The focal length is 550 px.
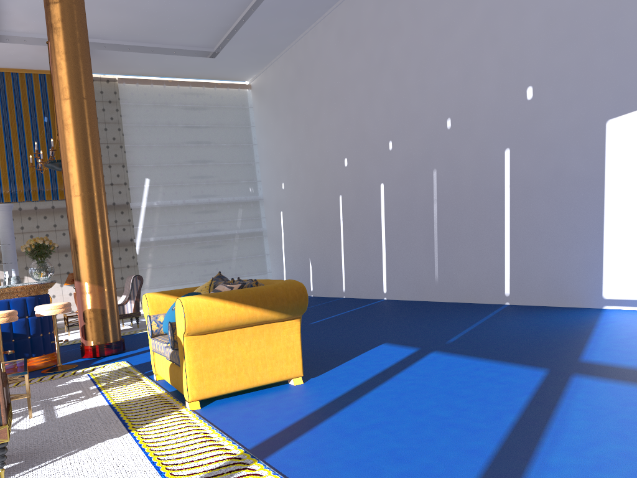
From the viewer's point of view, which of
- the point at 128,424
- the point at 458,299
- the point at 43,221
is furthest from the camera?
the point at 43,221

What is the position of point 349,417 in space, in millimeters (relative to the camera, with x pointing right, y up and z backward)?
(122, -1078, -3440)

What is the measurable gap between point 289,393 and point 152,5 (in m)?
9.07

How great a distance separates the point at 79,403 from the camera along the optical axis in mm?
4621

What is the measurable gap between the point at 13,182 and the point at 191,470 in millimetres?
11523

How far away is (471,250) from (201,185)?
8185 mm

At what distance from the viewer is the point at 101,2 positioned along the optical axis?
10.2 metres

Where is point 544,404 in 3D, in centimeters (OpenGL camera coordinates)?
(127, -95, -327)

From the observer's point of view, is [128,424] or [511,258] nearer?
[128,424]

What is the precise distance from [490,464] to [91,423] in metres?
2.85

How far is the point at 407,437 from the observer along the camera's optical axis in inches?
118

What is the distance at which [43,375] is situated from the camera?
627 cm

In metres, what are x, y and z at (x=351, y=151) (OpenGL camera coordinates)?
(0.42, 1.85, -10.93)

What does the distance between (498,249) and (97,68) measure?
10195 mm

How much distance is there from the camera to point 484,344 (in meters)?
5.21

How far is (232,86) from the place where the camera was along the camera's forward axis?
1475 cm

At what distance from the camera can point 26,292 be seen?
263 inches

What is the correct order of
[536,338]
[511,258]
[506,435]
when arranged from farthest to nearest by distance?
[511,258]
[536,338]
[506,435]

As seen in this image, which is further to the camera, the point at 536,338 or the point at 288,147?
the point at 288,147

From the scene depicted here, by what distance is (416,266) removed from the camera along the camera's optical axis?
9.49 m

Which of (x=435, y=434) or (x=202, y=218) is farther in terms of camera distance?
(x=202, y=218)

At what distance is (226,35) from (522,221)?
8.11 meters

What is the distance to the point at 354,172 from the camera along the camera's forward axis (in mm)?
10918
